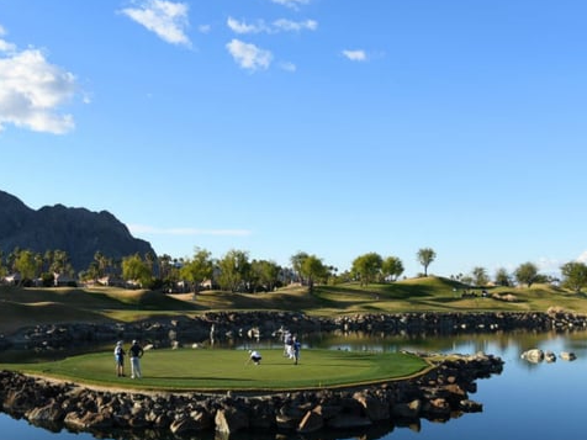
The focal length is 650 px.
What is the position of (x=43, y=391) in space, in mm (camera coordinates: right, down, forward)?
(-12882, 8865, 32441)

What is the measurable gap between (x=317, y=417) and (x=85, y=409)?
10.6 metres

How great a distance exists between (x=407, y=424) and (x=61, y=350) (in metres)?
39.0

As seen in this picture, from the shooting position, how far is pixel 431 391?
115ft

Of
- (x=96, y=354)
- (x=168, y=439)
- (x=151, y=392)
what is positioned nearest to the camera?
(x=168, y=439)

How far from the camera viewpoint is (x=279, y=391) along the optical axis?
103ft

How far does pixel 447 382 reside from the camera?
38.5 m

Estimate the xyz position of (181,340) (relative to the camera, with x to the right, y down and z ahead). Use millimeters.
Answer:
(-12491, 13547, 71827)

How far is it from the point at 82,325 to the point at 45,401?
141ft

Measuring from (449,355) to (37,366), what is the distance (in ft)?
100

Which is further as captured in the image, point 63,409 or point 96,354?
point 96,354

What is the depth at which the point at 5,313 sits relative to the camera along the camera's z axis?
71.7 meters

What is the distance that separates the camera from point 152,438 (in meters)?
26.1

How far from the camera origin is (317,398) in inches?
1197

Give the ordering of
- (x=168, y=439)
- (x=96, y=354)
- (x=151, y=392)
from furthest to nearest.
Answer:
(x=96, y=354) → (x=151, y=392) → (x=168, y=439)

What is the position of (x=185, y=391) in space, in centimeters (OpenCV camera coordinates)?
(-520, 827, 3087)

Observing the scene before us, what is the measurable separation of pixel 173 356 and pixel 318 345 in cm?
2628

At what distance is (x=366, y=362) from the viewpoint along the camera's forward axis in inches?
1664

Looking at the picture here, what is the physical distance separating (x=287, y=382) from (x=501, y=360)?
26.3 m

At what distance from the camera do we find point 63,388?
32723mm

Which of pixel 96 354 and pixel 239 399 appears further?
pixel 96 354

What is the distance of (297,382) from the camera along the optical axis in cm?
3314

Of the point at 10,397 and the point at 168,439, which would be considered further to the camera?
the point at 10,397
